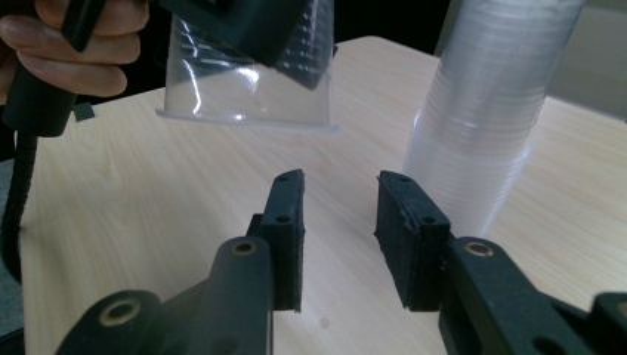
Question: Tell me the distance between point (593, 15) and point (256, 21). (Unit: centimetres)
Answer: 156.4 cm

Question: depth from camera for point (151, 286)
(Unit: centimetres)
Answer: 22.1 cm

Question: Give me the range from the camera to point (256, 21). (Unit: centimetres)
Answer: 8.8 cm

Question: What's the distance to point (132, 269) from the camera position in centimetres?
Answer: 23.0 cm

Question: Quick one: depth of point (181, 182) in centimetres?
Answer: 30.4 cm

